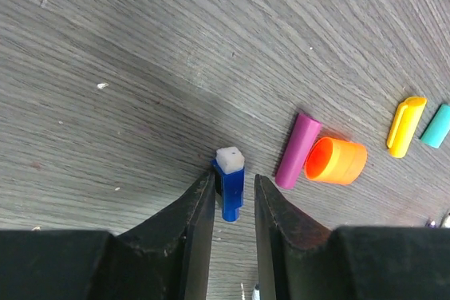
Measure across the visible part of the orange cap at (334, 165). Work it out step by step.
True size ≈ 2.6 cm
Endpoints: (331, 182), (340, 139)
Size in the image = √((340 - 331)² + (182 - 139)²) = 44 px
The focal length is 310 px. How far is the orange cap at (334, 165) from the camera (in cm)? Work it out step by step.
Depth = focal length × true size / size in the image = 310 × 2.6 / 44 = 18.3 cm
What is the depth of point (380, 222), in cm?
27.6
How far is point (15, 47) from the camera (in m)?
0.09
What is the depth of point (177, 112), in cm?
12.4
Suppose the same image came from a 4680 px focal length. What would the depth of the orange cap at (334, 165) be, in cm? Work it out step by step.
Depth = focal length × true size / size in the image = 4680 × 2.6 / 44 = 276.5 cm
